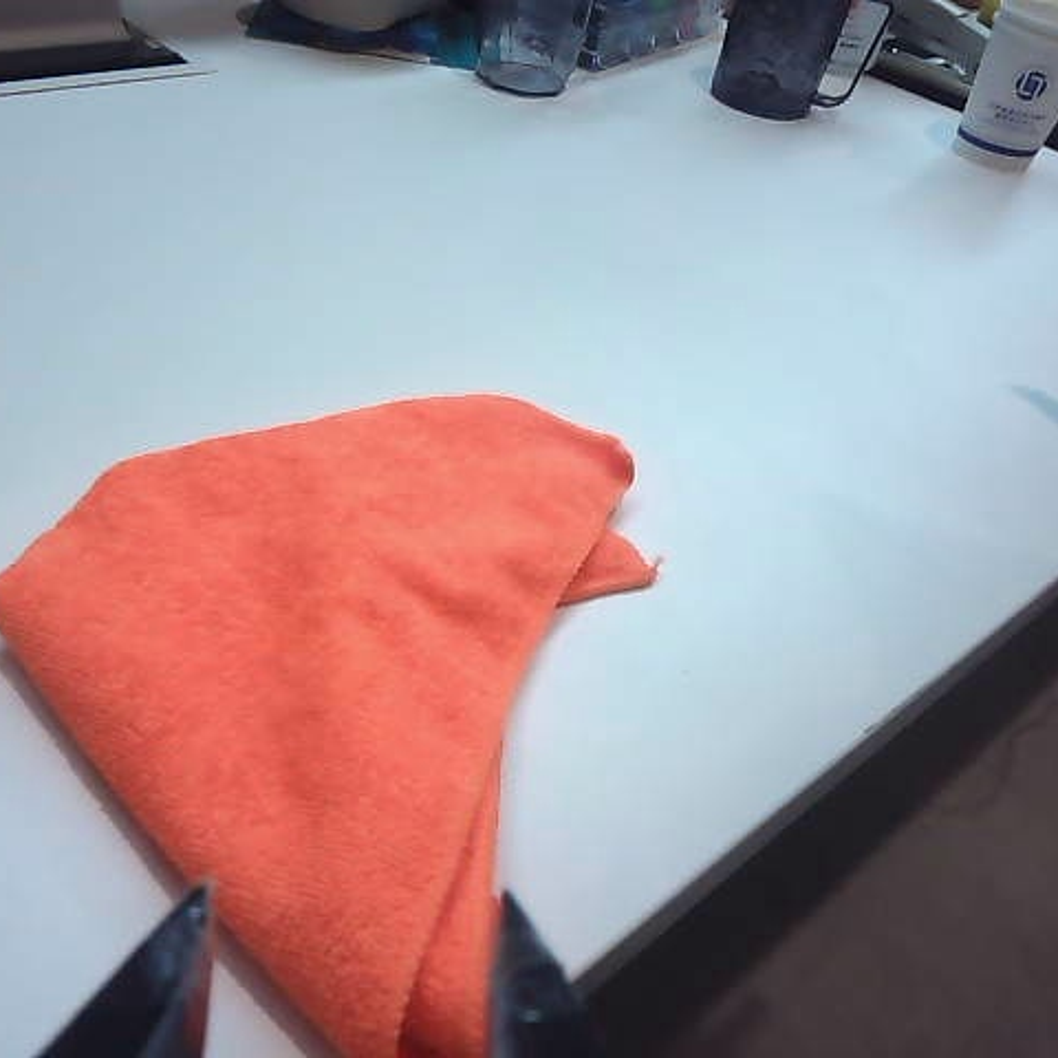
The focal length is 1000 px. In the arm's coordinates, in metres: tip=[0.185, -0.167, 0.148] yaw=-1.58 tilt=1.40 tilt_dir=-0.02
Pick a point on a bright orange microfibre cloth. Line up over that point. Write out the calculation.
Bright orange microfibre cloth: pixel (281, 627)
Spot straight below the gripper: below the image
Error right in the image ≈ -0.031 m
Error up in the image ≈ 0.148 m
Image right, in the arm's axes = (cos(yaw), sin(yaw)) = (cos(-1.58), sin(-1.58)) = (-0.009, -1.000)
Image up, in the arm's axes = (-sin(yaw), cos(yaw)) = (1.000, -0.009)
Move = error right × image right + error up × image up = -0.031 × (-0.009, -1.000) + 0.148 × (1.000, -0.009) = (0.148, 0.030) m
Target = tip + move = (0.185, -0.167) + (0.148, 0.030) = (0.333, -0.137) m
Distance to move = √(0.148² + 0.030²) = 0.151 m
Lined up before the move (within 0.02 m)? 0.151 ≥ 0.02, so no
